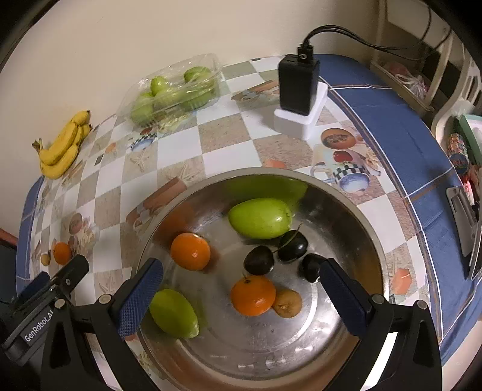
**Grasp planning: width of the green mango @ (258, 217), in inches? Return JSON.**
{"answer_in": 1.4}

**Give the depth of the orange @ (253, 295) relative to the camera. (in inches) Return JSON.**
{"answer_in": 5.0}

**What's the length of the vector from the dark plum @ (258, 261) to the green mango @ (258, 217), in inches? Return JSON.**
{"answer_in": 1.4}

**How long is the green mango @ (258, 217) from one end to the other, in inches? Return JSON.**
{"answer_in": 2.2}

